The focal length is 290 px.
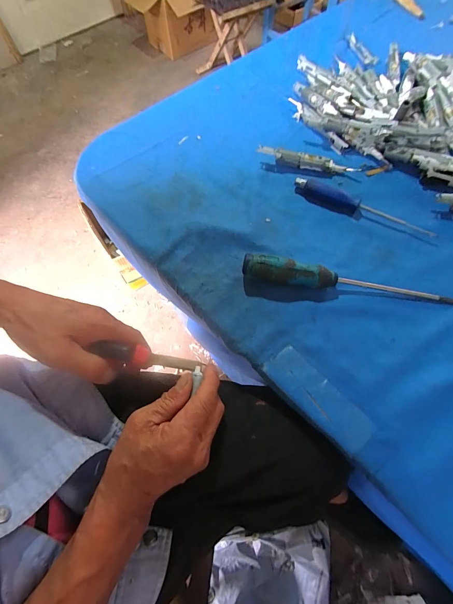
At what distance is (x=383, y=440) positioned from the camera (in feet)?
0.900

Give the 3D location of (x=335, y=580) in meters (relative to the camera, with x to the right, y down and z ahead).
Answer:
(0.269, 0.690, 0.721)

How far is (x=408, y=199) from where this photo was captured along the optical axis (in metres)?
0.403

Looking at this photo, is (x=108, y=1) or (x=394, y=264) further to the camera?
(x=108, y=1)

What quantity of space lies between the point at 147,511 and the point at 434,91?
66.8 centimetres

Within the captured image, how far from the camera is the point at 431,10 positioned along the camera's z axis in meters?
0.614

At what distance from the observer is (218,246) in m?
0.366

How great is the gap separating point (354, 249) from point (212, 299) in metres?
0.192

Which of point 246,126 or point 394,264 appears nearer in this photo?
point 394,264

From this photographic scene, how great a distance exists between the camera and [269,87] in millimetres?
514

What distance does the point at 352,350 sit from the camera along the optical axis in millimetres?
312

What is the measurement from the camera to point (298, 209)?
39.5 centimetres

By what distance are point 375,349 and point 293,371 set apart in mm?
93

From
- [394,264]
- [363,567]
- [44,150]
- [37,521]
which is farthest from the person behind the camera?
[44,150]

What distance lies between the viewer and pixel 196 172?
42.9 cm

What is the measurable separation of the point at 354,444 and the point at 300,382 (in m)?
0.072

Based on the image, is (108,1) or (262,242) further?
(108,1)

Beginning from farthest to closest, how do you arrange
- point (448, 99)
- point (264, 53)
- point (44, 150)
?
point (44, 150), point (264, 53), point (448, 99)

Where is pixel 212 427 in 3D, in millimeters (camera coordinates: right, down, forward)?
(-13, 119, 276)

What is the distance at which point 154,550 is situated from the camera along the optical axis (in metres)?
0.307

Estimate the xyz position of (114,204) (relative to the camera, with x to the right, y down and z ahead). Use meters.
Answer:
(-0.156, -0.135, 0.406)

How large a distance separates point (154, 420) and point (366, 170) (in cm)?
43.4

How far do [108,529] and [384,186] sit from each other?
50.9 centimetres
